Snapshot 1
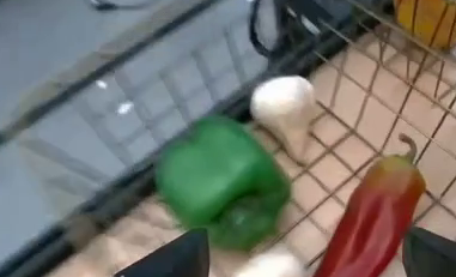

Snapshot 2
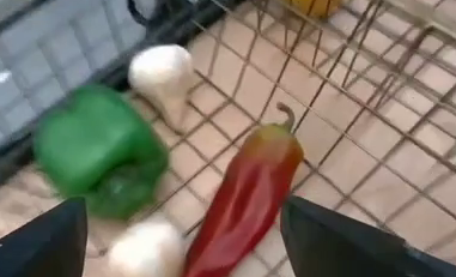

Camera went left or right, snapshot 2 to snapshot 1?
left
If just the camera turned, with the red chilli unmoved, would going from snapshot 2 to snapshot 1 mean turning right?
no
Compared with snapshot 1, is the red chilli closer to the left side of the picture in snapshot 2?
yes
